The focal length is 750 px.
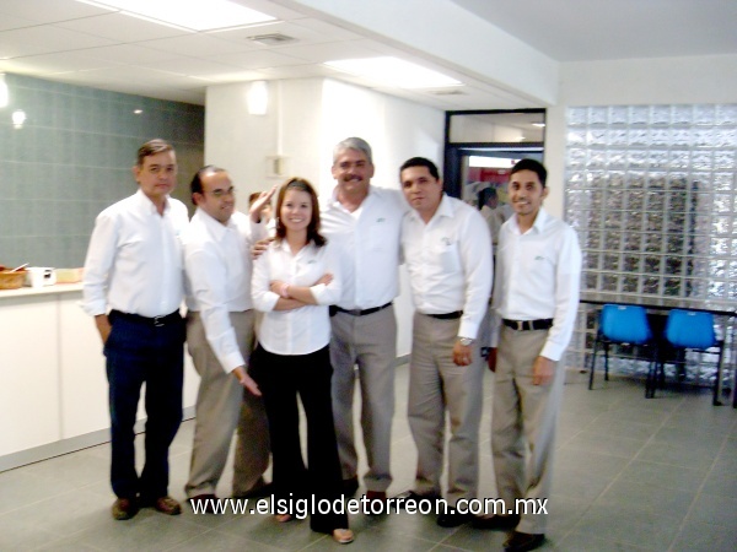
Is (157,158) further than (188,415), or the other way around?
(188,415)

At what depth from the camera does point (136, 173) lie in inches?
136

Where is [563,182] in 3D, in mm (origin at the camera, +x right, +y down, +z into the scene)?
(1815, -876, 6973)

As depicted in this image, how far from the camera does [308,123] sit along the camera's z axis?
19.1 ft

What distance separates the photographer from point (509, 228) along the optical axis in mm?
3363

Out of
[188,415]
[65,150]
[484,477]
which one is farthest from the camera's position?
[65,150]

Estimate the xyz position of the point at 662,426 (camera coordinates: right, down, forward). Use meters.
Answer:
(2.10, 1.07, 5.34)

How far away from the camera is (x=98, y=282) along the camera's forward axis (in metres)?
3.32

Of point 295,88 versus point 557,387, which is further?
point 295,88

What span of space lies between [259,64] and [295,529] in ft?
10.8

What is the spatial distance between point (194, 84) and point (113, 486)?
380cm

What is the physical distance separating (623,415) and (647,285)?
1.57 m

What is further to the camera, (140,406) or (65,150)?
(65,150)

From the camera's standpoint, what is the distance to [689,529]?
356 cm

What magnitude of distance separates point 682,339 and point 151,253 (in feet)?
14.5

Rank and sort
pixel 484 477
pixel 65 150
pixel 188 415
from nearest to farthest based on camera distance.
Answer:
pixel 484 477 → pixel 188 415 → pixel 65 150

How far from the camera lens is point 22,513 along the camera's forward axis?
140 inches

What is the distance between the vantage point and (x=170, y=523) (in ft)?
11.3

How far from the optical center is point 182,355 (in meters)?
3.57

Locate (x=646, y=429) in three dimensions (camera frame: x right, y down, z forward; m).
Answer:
(1.95, 1.08, 5.24)

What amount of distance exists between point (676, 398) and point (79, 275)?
470cm

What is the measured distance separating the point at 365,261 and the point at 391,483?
123 centimetres

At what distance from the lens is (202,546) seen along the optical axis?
3.23 meters
